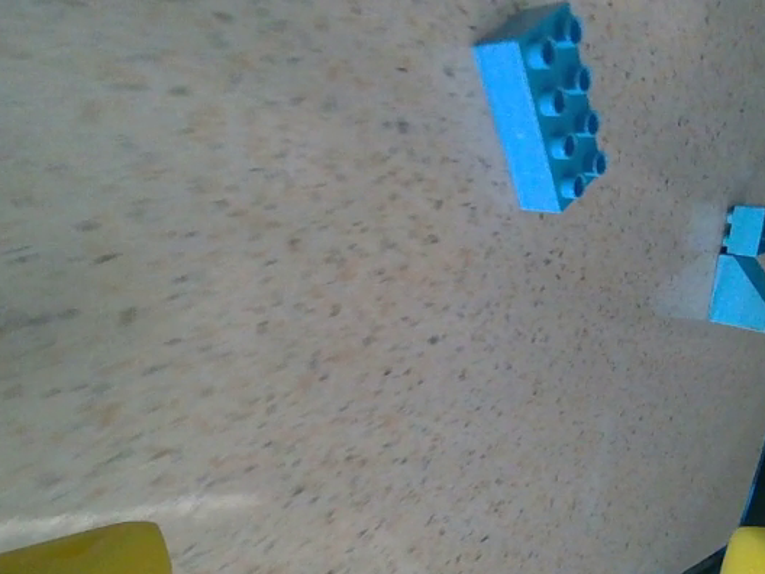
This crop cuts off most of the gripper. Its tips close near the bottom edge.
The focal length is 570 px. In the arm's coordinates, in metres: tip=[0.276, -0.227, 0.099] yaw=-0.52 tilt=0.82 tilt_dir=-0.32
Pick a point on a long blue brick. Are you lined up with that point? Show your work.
Long blue brick: pixel (533, 73)
Going straight down, the gripper lands at: (208, 402)
Error right in the image ≈ 0.110 m
Error up in the image ≈ 0.087 m
Image right, in the arm's axes = (cos(yaw), sin(yaw)) = (cos(-0.52), sin(-0.52)) = (0.868, -0.497)
Image up, in the arm's axes = (-sin(yaw), cos(yaw)) = (0.497, 0.868)
Move = error right × image right + error up × image up = 0.110 × (0.868, -0.497) + 0.087 × (0.497, 0.868) = (0.139, 0.021) m
Goal = tip + move = (0.276, -0.227) + (0.139, 0.021) = (0.415, -0.206) m
Length of the move = √(0.139² + 0.021²) = 0.141 m
Lined up (within 0.02 m)? 0.141 ≥ 0.02, so no
